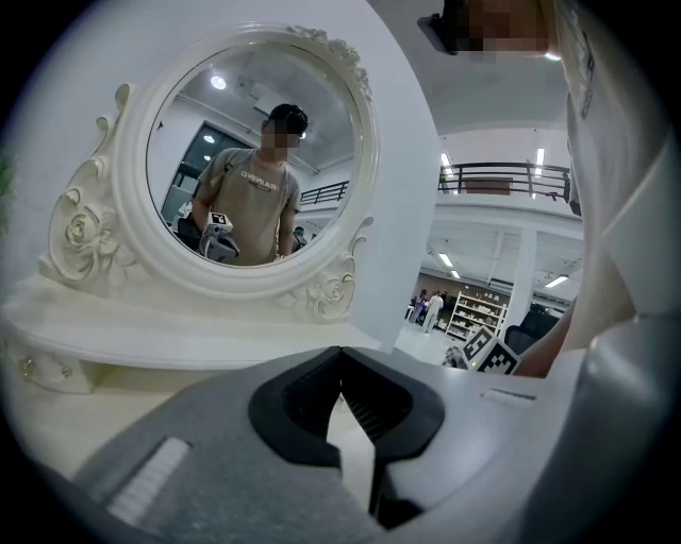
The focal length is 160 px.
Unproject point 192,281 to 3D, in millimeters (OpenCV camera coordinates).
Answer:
(-233, 19, 198)

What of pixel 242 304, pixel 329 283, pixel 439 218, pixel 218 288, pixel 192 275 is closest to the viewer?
pixel 192 275

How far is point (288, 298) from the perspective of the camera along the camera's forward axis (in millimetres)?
338

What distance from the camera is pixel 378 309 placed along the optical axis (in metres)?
0.634

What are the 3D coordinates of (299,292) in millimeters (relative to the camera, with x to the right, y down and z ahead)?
(-93, 54, 354)

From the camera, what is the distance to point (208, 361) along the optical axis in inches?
5.90

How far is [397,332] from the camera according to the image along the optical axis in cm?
87.4

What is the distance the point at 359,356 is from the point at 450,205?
3.252m

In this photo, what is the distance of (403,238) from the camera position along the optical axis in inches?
25.80

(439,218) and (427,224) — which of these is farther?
(439,218)

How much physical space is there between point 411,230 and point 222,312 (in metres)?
0.746

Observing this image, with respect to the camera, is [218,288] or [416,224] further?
[416,224]

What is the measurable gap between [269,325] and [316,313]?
0.123 metres

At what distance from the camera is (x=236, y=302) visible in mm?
262

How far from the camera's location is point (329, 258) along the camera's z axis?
37.2 cm

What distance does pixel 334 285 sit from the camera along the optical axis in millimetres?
396

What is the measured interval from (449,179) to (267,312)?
389.5cm
